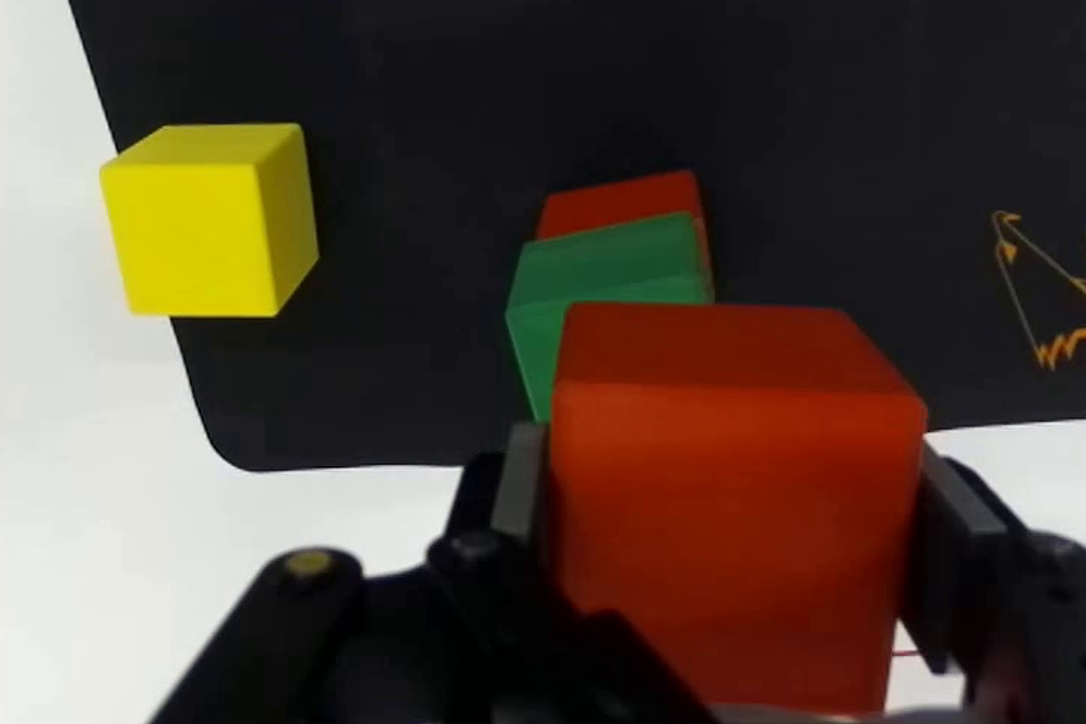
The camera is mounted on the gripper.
Input: Seen from the camera, is the motion right or left when the hand shifts sideways from where the green cube @ <633, 261> is to where the yellow cube @ <206, 187> is?
[a] right
[b] left
Output: [b] left
Input: Sorting by position in the frame with the highest in the image listed first, which of the red block @ <739, 416> or the green cube @ <633, 261> comes first?
[a] the red block
[b] the green cube
Output: [b] the green cube
Input: If the image were flipped vertically, which would be further left, the yellow cube @ <206, 187> or the red block @ <739, 416>?
[a] the red block
[b] the yellow cube
Output: [b] the yellow cube
Input: At a constant speed, which of the green cube @ <633, 261> or the red block @ <739, 416> would the camera reach sooner if heading straight for it?
[a] the green cube
[b] the red block
Output: [b] the red block
